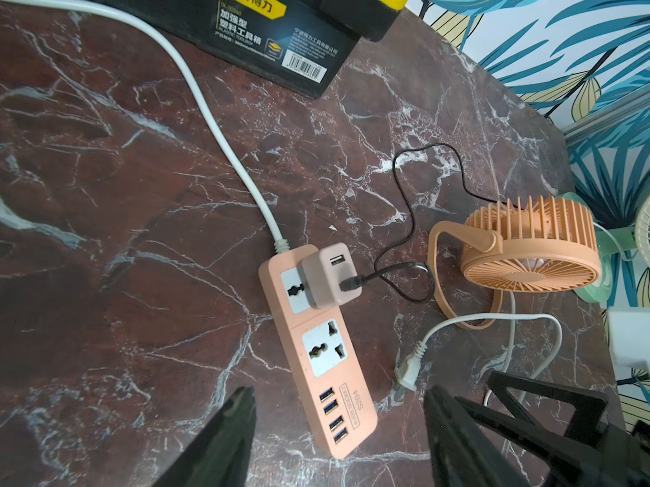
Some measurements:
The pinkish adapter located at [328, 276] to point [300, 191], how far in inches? roughly 4.7 inches
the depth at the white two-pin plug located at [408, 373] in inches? roughly 10.4 inches
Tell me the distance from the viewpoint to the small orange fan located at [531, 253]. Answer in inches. roughly 9.8 inches
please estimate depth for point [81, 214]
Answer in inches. roughly 7.9 inches
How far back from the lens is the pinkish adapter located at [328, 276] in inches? roughly 7.6 inches
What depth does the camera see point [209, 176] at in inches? roughly 9.7 inches
